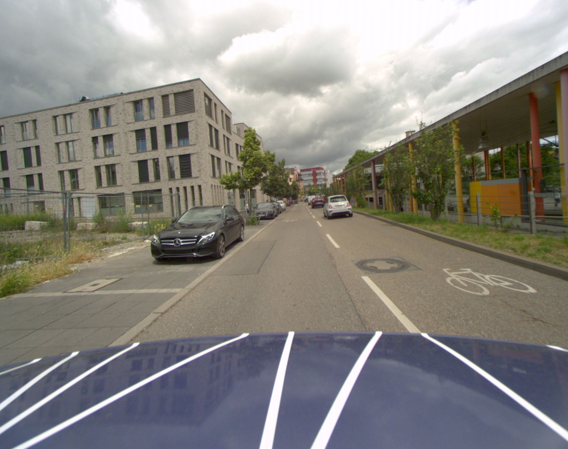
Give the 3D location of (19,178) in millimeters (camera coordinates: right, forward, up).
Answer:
(-33329, 33284, 5956)

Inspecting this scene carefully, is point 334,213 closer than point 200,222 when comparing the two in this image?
No

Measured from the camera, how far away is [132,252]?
952 cm

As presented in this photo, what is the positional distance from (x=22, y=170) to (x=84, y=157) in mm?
9943

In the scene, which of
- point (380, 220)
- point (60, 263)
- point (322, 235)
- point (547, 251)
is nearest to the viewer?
point (547, 251)

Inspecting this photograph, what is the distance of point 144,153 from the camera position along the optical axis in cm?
2818

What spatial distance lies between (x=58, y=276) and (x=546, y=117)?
2124 centimetres

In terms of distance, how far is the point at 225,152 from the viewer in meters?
33.3

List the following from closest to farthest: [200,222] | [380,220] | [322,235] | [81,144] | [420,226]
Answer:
[200,222], [420,226], [322,235], [380,220], [81,144]

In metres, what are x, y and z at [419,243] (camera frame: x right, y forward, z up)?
(4.30, 8.15, -0.57)

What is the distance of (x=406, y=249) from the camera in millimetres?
7491

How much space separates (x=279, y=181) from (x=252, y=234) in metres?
21.2

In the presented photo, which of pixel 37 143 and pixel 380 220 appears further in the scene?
pixel 37 143

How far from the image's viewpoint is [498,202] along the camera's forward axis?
10957 millimetres

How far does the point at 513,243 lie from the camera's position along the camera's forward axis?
6548mm

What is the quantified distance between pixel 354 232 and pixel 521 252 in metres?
6.10

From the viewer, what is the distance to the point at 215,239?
273 inches

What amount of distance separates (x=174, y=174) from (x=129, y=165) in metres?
5.50

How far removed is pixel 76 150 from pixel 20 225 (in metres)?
19.3

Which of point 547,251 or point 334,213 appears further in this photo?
point 334,213

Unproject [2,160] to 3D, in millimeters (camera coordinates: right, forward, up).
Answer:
(-36204, 33834, 8251)

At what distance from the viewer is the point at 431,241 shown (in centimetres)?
800

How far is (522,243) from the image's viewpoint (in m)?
6.18
